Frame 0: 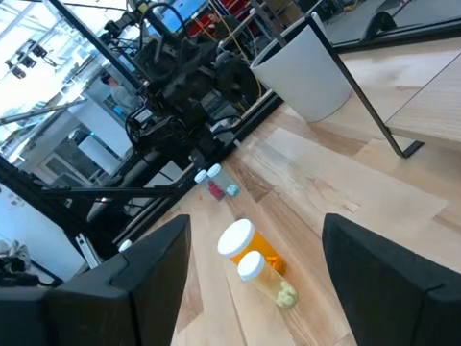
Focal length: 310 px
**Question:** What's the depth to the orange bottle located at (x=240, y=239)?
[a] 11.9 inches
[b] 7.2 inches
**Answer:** [a] 11.9 inches

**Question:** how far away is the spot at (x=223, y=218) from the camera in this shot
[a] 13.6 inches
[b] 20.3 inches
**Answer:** [b] 20.3 inches

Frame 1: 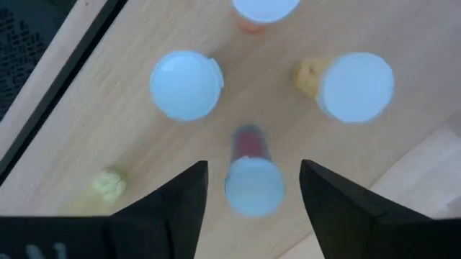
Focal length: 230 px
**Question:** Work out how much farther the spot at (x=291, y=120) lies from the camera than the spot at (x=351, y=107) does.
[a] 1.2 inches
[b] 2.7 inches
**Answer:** [b] 2.7 inches

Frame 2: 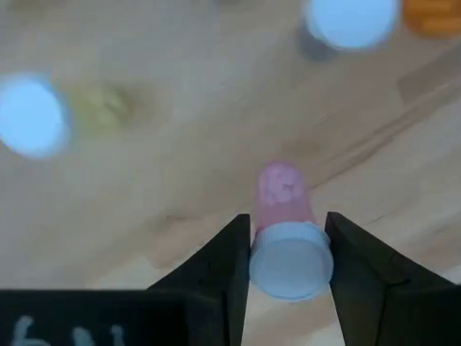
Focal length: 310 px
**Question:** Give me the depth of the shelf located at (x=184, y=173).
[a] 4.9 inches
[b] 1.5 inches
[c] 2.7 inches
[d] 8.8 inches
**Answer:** [d] 8.8 inches

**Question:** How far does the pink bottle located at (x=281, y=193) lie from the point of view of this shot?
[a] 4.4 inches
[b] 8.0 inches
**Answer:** [a] 4.4 inches

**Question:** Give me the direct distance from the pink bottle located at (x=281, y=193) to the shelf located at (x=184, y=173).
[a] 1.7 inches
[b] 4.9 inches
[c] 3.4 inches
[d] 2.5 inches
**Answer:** [b] 4.9 inches

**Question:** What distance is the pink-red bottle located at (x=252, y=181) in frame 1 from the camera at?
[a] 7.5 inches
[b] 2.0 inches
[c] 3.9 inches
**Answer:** [c] 3.9 inches

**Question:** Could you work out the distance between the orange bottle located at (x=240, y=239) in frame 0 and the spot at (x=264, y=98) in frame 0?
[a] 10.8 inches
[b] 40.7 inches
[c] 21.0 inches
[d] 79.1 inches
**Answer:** [c] 21.0 inches

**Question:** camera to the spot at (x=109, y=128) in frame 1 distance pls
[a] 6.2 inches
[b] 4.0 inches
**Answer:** [a] 6.2 inches

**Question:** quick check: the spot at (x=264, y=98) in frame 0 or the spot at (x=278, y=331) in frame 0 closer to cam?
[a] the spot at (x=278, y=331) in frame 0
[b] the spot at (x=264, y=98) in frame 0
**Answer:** [a] the spot at (x=278, y=331) in frame 0

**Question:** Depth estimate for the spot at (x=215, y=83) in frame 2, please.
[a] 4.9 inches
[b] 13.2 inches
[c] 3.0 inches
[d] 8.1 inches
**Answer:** [d] 8.1 inches

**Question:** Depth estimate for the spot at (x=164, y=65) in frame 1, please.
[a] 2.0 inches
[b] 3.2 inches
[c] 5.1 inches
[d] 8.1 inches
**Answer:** [b] 3.2 inches

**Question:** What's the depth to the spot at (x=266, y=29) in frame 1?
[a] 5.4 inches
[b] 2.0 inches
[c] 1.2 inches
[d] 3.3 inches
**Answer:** [a] 5.4 inches

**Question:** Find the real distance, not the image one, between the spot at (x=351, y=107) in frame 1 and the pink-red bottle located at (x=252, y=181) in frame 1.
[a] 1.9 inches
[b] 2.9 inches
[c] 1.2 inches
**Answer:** [a] 1.9 inches

